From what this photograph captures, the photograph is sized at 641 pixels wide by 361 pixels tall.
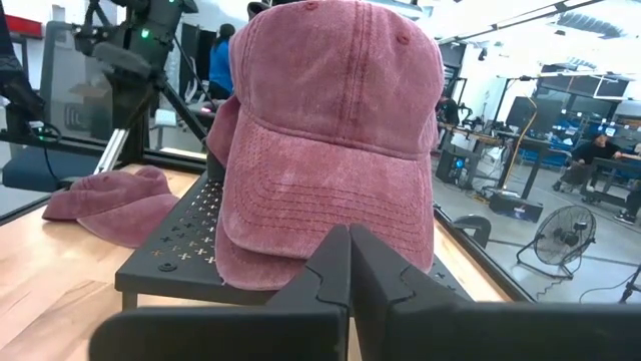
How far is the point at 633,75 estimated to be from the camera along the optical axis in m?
4.602

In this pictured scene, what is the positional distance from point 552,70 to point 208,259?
6189 mm

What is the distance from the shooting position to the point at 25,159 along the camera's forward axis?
4.298 ft

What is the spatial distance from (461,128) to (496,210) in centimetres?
175.9

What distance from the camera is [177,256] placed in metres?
0.193

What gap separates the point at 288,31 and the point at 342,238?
14.6 cm

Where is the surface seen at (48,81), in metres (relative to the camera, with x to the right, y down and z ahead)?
(-1.284, -0.484, 1.536)

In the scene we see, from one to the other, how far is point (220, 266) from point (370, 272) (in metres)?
0.123

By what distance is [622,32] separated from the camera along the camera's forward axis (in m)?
4.532

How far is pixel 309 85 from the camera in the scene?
0.192 metres

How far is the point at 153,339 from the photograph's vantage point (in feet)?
0.116

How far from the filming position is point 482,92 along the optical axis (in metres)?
5.237

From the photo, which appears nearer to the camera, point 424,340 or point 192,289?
point 424,340

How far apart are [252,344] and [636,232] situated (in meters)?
6.226

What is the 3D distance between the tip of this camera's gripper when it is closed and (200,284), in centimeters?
10.5

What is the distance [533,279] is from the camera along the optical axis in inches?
100.75

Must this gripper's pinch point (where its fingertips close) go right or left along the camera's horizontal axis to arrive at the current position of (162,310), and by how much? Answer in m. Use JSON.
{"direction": "left", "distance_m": 0.027}

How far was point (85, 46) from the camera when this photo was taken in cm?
42.3

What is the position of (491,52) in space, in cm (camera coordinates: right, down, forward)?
(277.4, -207.5, 512.5)

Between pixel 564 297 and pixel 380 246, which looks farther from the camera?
pixel 564 297

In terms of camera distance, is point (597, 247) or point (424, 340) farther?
point (597, 247)

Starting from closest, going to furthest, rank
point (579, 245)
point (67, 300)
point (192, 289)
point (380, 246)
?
point (380, 246) < point (192, 289) < point (67, 300) < point (579, 245)

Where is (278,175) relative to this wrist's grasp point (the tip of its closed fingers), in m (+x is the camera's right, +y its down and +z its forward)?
(-0.032, -0.022, 0.073)

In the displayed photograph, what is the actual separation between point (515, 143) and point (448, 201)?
1199mm

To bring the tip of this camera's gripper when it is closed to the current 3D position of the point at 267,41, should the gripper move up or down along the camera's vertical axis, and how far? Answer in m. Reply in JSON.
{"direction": "up", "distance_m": 0.103}

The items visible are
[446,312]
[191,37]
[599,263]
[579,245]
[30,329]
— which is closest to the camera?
[446,312]

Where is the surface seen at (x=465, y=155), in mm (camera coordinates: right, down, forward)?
(2296, -420, 5012)
